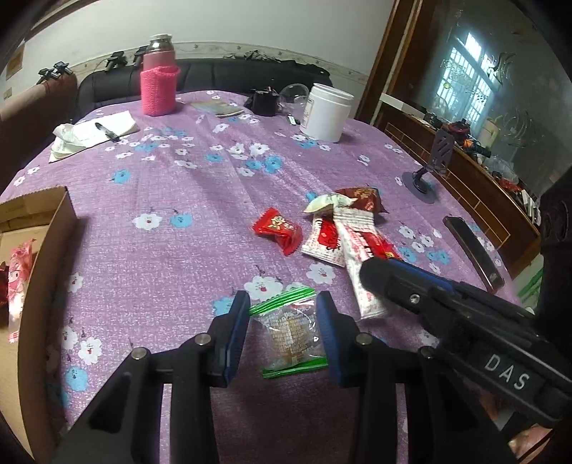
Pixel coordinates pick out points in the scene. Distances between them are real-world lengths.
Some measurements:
Question: how far the spot at [375, 112] from the spot at [409, 378]
No need to be exact.
Answer: Looks like 1693 mm.

Question: How far off is the spot at [401, 139] from whoever took this picture? No need to be exact.
Answer: Roughly 1042 mm.

Question: If you stretched a string from the spot at [401, 139] straight to the spot at [389, 401], how long would it be? No need to be exact.
Answer: ~1344 mm

Question: For my depth test, please say which of the spot at [375, 112] and the spot at [110, 225] is the farther object.
Answer: the spot at [375, 112]

Question: So how far away from us is the spot at [128, 180] in this picture? No need to be exact.
Answer: Roughly 195 mm from the viewpoint.

Question: Is the spot at [421, 228] more remote from the camera than the spot at [389, 401]? Answer yes or no.
Answer: Yes

